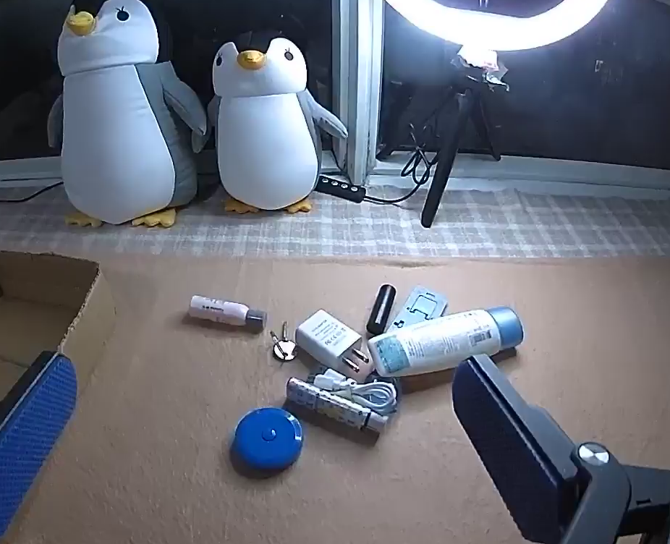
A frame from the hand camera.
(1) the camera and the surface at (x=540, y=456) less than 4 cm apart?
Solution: no
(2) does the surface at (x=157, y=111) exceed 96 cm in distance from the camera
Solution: no
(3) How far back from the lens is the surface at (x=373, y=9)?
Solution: Measured from the camera, the surface at (x=373, y=9) is 44.8 cm away.
